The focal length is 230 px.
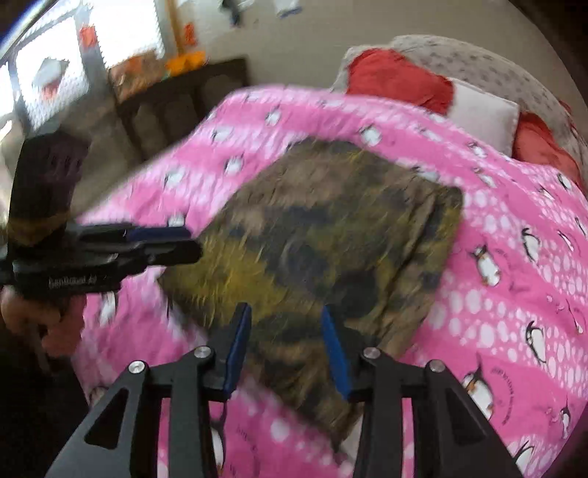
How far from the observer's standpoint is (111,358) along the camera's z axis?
0.165 meters

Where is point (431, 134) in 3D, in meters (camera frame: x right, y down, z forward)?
(0.253, -0.201, 0.287)

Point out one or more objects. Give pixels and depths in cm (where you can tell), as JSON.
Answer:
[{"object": "grey speckled cushion", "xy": [478, 65]}, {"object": "dark wooden cabinet", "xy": [183, 100], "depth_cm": 142.2}]

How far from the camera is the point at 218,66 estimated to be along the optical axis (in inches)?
46.46

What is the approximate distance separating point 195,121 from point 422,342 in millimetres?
2279

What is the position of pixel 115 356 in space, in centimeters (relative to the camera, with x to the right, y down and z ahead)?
(-17.8, 11.1, 16.8)

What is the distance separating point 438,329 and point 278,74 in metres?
1.697

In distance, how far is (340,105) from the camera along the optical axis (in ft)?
1.144

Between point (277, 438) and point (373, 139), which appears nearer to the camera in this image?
point (277, 438)

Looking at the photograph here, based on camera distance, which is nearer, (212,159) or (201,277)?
(201,277)

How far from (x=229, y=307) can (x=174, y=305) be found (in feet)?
0.231

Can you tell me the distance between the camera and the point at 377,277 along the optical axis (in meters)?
0.170

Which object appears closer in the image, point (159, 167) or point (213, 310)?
point (213, 310)

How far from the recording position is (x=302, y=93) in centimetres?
42.6

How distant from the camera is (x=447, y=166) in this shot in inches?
9.19

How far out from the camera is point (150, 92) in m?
0.969

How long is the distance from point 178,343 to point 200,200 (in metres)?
0.205

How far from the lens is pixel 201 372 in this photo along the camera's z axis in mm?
63
